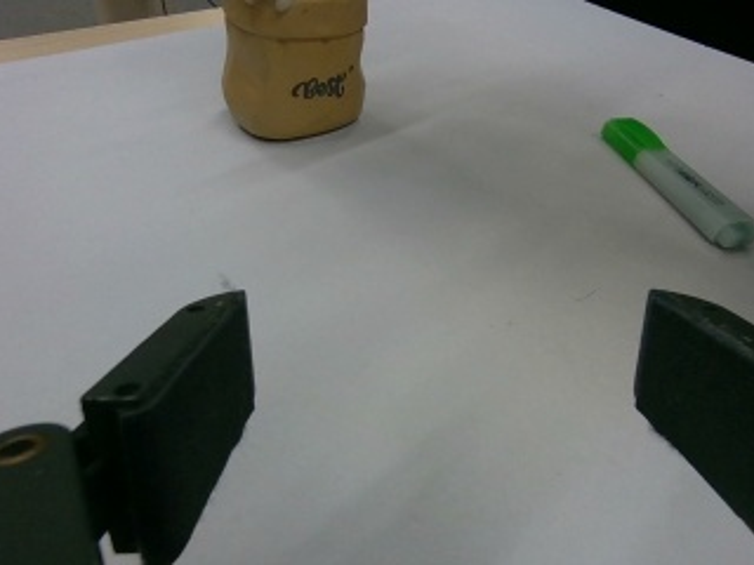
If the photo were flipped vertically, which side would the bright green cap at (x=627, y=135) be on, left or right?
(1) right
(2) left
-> (1)
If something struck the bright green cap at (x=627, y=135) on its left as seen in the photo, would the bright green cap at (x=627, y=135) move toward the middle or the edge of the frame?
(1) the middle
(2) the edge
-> (2)
